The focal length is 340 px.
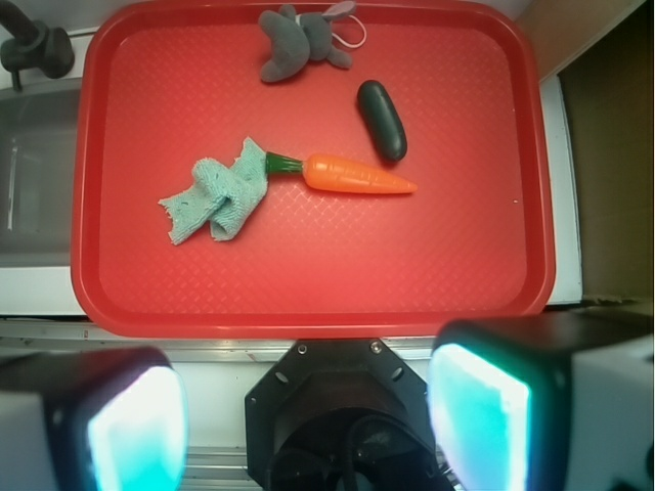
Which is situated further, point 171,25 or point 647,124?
point 171,25

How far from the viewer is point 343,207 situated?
0.294 meters

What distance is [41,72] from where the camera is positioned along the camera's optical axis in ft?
0.976

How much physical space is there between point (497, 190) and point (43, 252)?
1.356ft

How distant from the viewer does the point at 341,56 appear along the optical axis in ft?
0.971

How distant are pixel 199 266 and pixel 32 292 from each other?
15.6 centimetres

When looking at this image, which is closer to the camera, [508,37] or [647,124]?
[647,124]

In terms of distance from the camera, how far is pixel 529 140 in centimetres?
29.6

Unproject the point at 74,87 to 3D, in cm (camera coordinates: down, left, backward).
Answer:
(-15.3, 22.3, -29.7)

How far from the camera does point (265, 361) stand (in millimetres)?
282

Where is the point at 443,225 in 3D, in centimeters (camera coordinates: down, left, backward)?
(-2.2, -11.7, -29.6)

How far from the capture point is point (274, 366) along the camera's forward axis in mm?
269

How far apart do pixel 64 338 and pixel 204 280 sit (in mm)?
136

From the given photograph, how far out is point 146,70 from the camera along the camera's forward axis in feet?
0.982

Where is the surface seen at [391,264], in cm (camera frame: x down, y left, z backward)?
(1.2, -6.9, -29.2)

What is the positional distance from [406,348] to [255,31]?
0.316m

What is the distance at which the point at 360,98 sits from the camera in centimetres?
28.9

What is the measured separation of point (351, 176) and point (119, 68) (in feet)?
0.786

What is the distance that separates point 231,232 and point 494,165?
0.242 meters

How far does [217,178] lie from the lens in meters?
0.249
